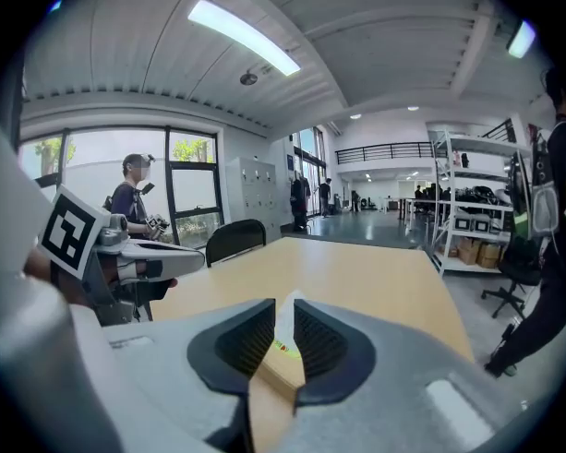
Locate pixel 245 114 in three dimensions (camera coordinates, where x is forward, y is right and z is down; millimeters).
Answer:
(2125, -694, -2050)

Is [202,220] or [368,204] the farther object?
[368,204]

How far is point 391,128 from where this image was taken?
2.980m

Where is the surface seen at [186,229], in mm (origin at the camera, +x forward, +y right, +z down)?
(2006, -1575, 39)

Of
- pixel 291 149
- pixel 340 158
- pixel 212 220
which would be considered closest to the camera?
pixel 212 220

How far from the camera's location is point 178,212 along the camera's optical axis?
1.863 m

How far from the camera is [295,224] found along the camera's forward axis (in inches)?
133.83

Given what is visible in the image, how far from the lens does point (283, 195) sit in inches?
134.34

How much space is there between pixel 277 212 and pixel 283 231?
0.663 metres

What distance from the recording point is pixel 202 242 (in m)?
2.255

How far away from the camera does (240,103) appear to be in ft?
5.902

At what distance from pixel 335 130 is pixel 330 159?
104.2cm

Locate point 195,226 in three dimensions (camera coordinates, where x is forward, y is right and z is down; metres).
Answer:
(2.132, -1.479, -0.005)

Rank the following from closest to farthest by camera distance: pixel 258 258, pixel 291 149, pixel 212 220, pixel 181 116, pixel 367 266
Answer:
pixel 367 266, pixel 258 258, pixel 181 116, pixel 212 220, pixel 291 149

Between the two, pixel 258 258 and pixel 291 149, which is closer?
pixel 258 258

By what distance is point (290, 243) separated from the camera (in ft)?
3.263

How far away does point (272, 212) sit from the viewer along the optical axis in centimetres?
257.3

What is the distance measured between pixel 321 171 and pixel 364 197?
1.846 metres

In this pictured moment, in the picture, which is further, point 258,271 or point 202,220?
point 202,220

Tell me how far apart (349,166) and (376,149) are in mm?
1014

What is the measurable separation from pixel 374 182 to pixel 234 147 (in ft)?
14.972

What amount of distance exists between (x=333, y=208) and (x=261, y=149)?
3.086 meters

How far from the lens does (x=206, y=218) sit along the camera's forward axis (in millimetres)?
2278
